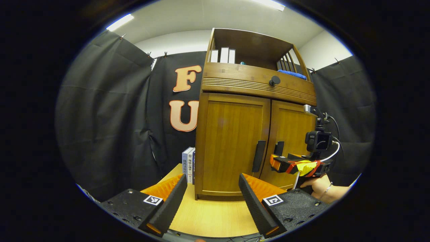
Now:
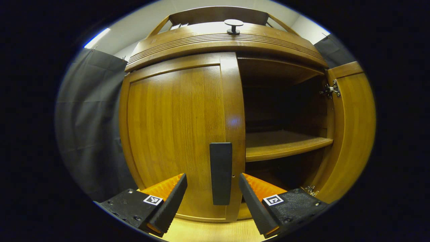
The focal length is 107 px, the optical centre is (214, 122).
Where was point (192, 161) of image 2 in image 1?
[244, 148]
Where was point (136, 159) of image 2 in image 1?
[207, 148]
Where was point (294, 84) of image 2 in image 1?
hidden
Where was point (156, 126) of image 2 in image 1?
[229, 130]
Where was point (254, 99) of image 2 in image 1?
hidden
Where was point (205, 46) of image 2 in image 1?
[258, 93]
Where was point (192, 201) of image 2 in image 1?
[235, 173]
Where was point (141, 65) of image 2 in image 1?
[215, 90]
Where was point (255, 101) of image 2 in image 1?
hidden
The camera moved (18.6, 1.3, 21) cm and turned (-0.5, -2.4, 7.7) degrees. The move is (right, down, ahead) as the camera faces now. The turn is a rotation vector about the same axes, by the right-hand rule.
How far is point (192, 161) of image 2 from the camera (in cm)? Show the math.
Match in image 1: (244, 148)
Lens distortion: too large to triangulate
Estimated depth ~ 17.6 cm
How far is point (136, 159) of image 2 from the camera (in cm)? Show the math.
Match in image 1: (207, 148)
Lens distortion: too large to triangulate
Estimated depth ~ 18.7 cm
